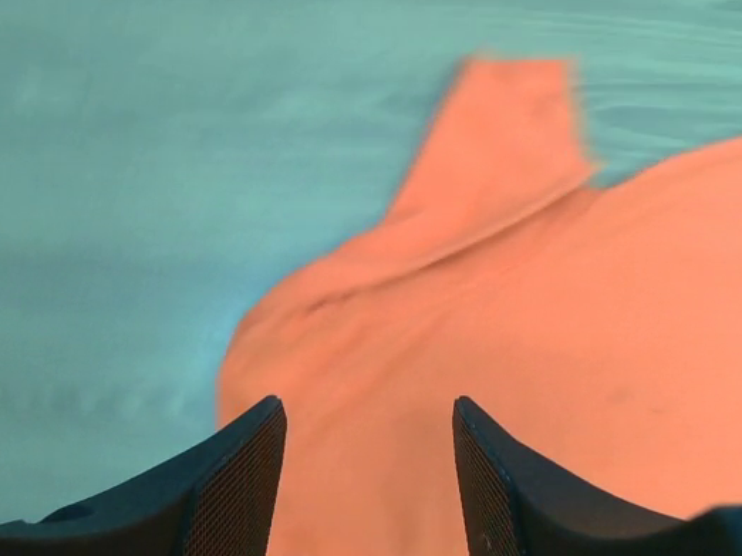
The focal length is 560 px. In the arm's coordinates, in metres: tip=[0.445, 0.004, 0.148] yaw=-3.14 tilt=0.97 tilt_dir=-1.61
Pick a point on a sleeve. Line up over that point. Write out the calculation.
Sleeve: at (513, 134)
Where the gripper would land: (364, 394)
Error right in the image: about 0.077 m
Error up in the image: about 0.133 m
Image right, in the arm's axes = (cos(yaw), sin(yaw)) = (cos(-3.14), sin(-3.14)) = (-1.000, -0.002)
Image up, in the arm's axes = (-sin(yaw), cos(yaw)) = (0.002, -1.000)
Move = error right * image right + error up * image up = 0.077 * (-1.000, -0.002) + 0.133 * (0.002, -1.000) = (-0.077, -0.133) m
New position = tip + move = (0.445, 0.004) + (-0.077, -0.133) = (0.368, -0.129) m
Length of the move = sqrt((-0.077)^2 + (-0.133)^2) = 0.154 m
Lined up before the move (within 0.02 m)? 0.154 >= 0.02, so no
